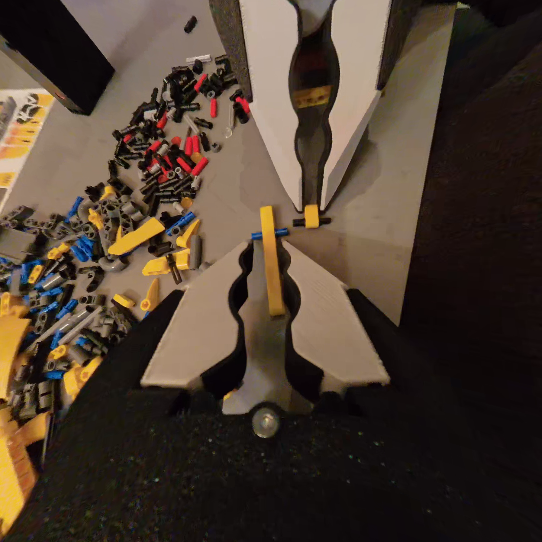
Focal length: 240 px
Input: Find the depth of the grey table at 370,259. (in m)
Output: 0.144 meters
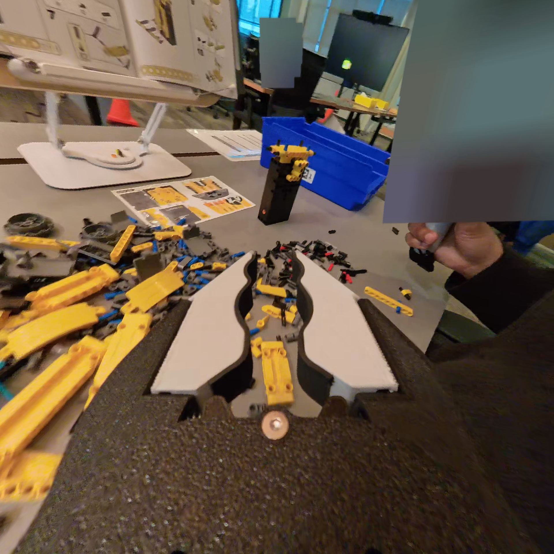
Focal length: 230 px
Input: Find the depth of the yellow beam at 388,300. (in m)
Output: 0.328 meters
